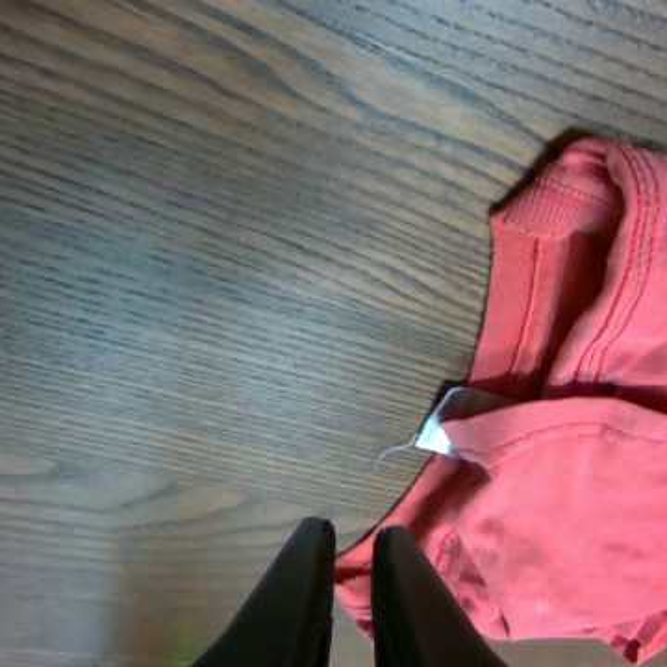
[request] If you cut the picture in two and binned the half without the small white tag at (464, 401), which half, right or left, did you bin?
[reply] left
[request] If I poke the small white tag at (464, 401) on its left side, will it slide toward the centre of the photo?
[reply] no
